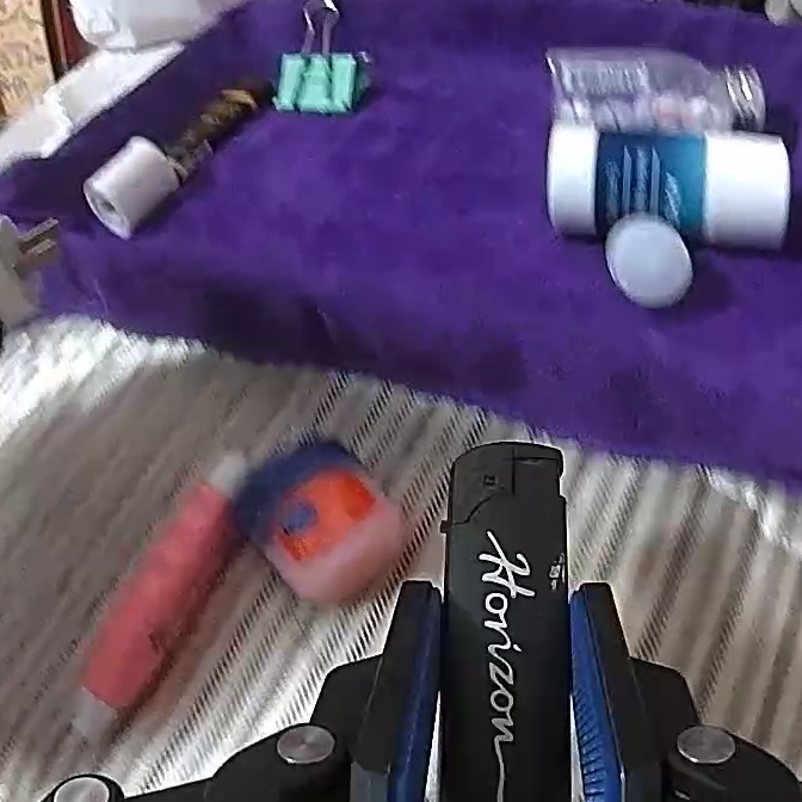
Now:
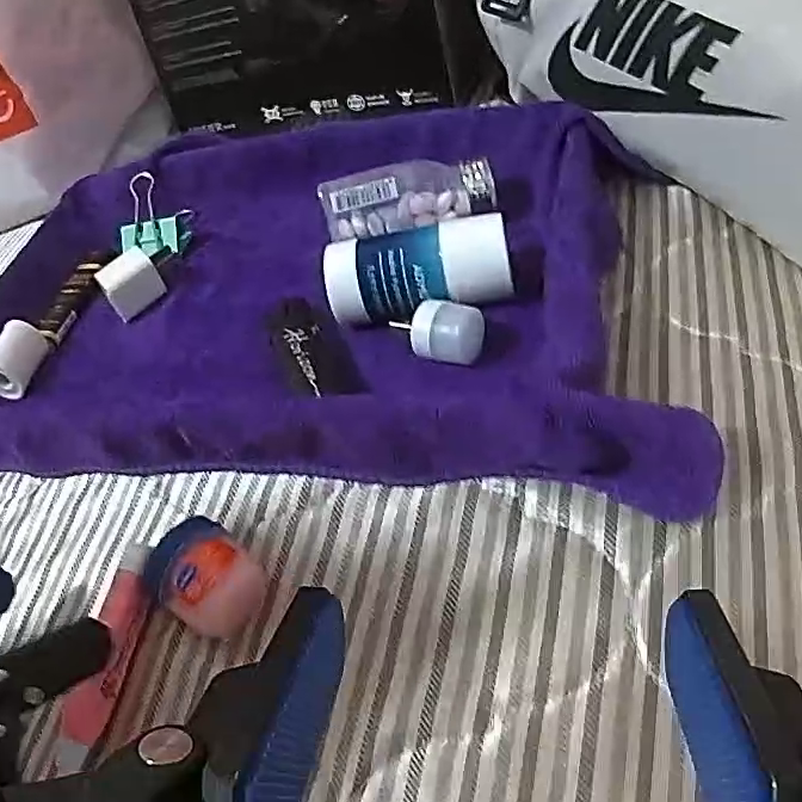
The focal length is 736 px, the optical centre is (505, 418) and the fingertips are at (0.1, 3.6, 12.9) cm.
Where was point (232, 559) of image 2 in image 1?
[367, 508]
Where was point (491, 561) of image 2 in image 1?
[714, 584]
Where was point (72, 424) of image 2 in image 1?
[181, 276]
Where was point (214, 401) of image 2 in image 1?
[374, 286]
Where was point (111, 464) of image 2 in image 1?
[219, 338]
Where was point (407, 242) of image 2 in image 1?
[664, 147]
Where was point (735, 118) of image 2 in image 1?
out of view
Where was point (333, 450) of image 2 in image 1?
[531, 388]
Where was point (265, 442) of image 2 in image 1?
[434, 353]
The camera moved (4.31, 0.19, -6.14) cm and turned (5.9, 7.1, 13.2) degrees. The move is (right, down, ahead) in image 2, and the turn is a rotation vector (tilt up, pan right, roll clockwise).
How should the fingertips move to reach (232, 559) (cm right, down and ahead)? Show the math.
Match in image 1: (367, 508)
Lens distortion: too large to triangulate
Estimated depth: about 22.5 cm
Right of the camera: about -8.9 cm
Down from the camera: about 4.6 cm
From the fingertips = (right, down, depth) - fingertips = (-8.9, 4.6, 22.5) - (0.1, 3.6, 12.9) = (-9.0, 1.0, 9.6) cm
Is that point where the fingertips would close? no
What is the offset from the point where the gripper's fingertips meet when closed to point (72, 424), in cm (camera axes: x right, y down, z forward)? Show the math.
Match in image 1: (181, 276)
Lens distortion: too large to triangulate
Estimated depth: about 25.5 cm
Right of the camera: about -17.1 cm
Down from the camera: about 0.2 cm
From the fingertips = (right, down, depth) - fingertips = (-17.1, 0.2, 25.5) - (0.1, 3.6, 12.9) = (-17.2, -3.4, 12.6) cm
Is that point where the fingertips would close? no
